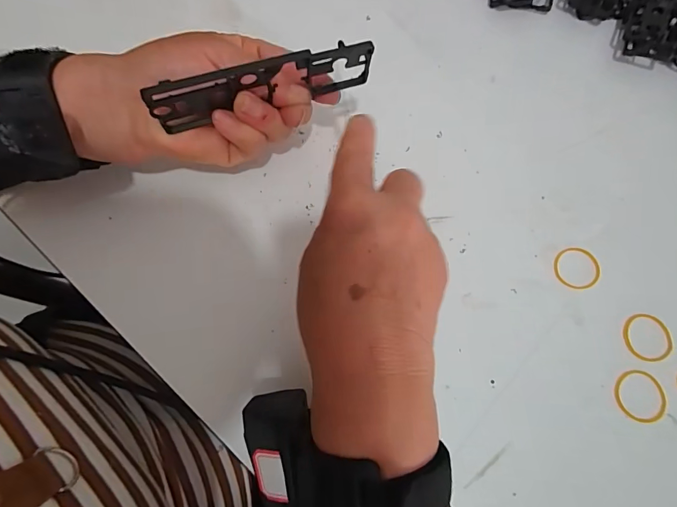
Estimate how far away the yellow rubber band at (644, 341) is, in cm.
25.0
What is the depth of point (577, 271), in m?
0.261
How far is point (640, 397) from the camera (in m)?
0.238
